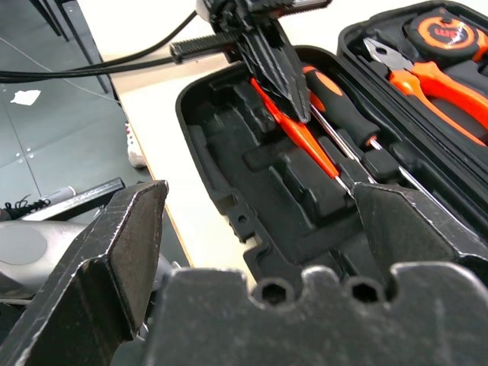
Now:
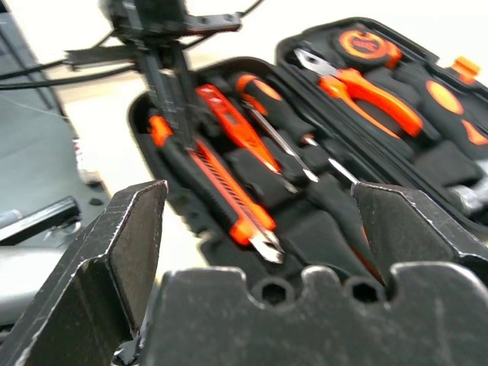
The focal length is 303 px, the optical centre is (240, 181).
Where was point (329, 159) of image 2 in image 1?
[398, 167]
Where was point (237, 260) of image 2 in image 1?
[285, 272]
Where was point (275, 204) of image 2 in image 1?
[330, 213]
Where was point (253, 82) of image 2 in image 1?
[313, 74]
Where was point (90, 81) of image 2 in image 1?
[143, 68]
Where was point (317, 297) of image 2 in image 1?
on the gripper
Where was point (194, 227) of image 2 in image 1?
[242, 232]
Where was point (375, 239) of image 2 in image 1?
on the gripper
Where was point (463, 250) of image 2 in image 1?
on the gripper
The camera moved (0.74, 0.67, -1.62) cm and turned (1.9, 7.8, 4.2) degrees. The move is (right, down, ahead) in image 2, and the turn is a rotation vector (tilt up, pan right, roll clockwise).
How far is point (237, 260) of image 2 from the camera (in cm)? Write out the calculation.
Same point in image 1: (285, 272)
Lens distortion: small
With the camera's turn undone = (285, 272) rotated by (-1.9, -7.8, -4.2) degrees = (251, 280)
Parallax in y = 280 - 260 = 20 px
Pixels from centre = 280 - 181 = 99 px
Depth = (focal length * move down - pixels from centre * move ahead) / parallax = (303 * 0.67 - 99 * (-1.62)) / 20 = (203.01 - (-160.38)) / 20 = 363.39 / 20 = 18.2 cm
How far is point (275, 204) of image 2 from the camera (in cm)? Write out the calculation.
Same point in image 1: (330, 213)
Lens distortion: small
With the camera's turn undone = (330, 213) rotated by (-1.9, -7.8, -4.2) degrees = (289, 217)
Parallax in x = 289 - 275 = 14 px
Pixels from centre = 289 - 240 = 49 px
Depth = (focal length * move right - pixels from centre * move ahead) / parallax = (303 * 0.74 - 49 * (-1.62)) / 14 = (224.22 - (-79.38)) / 14 = 303.6 / 14 = 21.7 cm
